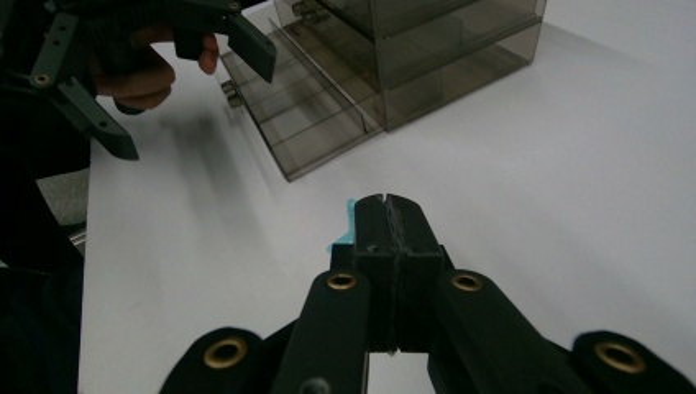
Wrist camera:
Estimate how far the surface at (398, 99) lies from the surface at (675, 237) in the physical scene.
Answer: about 16.3 centimeters
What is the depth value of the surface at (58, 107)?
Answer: about 17.0 centimeters
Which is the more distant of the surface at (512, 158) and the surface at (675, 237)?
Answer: the surface at (512, 158)
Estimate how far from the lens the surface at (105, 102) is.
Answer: about 35.9 centimeters
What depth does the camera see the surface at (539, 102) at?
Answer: about 24.3 centimeters
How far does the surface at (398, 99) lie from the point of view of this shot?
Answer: about 23.7 centimeters
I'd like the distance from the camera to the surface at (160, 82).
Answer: about 24.4 centimeters
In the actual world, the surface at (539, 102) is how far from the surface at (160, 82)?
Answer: about 26.1 centimeters
